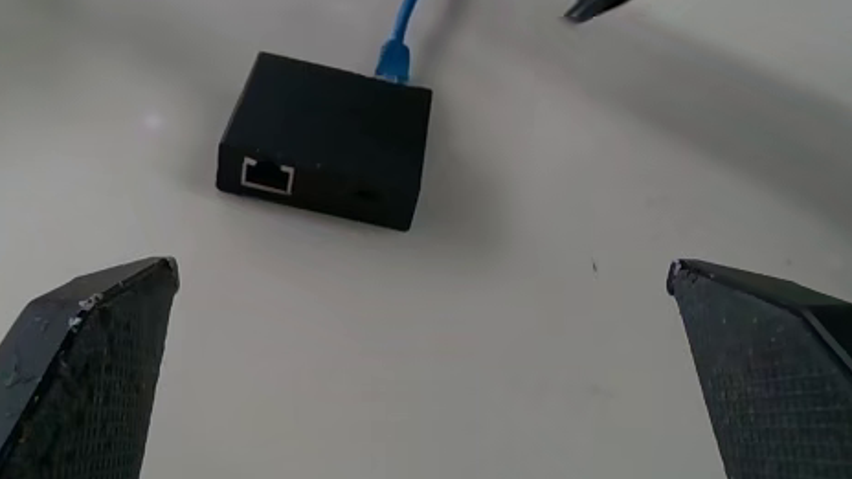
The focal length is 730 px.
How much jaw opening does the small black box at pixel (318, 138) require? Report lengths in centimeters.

5.6

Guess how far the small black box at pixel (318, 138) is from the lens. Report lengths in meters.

0.211

